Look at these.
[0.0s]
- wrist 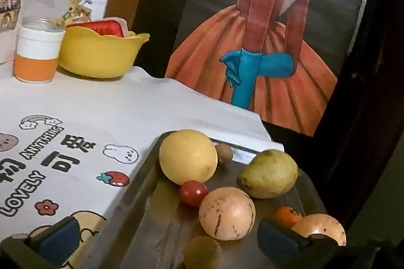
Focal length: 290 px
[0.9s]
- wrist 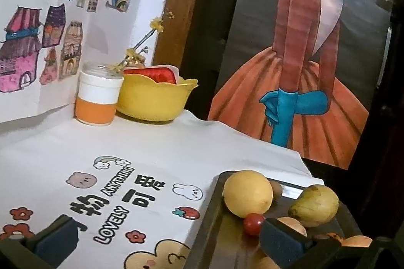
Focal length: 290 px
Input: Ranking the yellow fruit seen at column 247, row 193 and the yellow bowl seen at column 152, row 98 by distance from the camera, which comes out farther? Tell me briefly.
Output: The yellow bowl, I'd say.
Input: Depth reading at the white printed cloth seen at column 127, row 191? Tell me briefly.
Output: Close to 32.5 cm.
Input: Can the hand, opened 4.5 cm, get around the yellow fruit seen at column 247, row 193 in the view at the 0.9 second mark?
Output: no
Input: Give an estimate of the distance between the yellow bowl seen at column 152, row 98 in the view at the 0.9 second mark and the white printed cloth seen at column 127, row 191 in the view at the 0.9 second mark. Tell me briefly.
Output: Just about 28.6 cm.
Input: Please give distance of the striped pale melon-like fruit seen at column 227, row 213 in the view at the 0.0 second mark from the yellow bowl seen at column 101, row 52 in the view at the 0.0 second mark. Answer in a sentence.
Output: It's about 39.6 cm.
